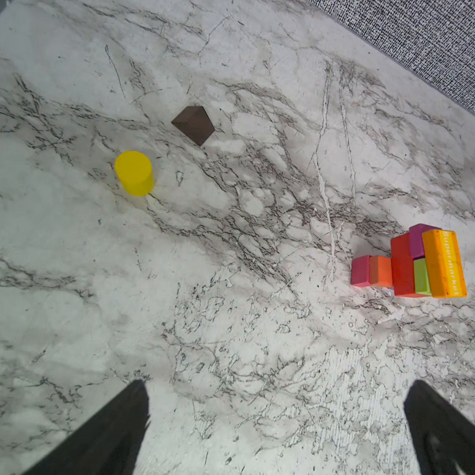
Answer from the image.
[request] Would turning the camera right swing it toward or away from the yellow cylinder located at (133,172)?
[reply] away from
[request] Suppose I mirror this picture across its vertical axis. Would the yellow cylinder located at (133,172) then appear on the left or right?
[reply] right
